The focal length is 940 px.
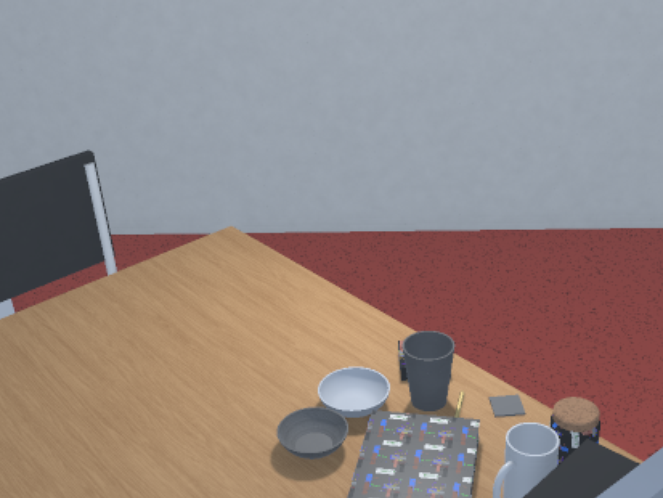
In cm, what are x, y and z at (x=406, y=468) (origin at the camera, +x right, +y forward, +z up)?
(10.5, 128.6, -30.5)

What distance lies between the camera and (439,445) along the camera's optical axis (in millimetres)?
1323

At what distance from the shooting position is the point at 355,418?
1.440 metres

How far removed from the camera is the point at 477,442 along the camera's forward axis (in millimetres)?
1372

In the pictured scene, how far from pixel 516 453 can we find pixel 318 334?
0.543 metres

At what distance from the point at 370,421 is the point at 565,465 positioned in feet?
1.031

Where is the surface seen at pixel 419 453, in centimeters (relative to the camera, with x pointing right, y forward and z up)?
(12.5, 131.1, -29.0)

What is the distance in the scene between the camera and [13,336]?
1708 millimetres

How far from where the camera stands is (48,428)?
4.807 ft

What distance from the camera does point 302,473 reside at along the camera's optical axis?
1338mm

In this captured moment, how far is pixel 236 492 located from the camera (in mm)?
1311

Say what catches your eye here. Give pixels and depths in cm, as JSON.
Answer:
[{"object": "tile", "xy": [506, 405], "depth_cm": 144.0}, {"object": "book", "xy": [413, 482], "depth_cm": 126.0}, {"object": "bowl", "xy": [312, 432], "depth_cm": 141.0}]

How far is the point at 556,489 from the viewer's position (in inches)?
44.89

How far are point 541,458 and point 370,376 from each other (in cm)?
38.2
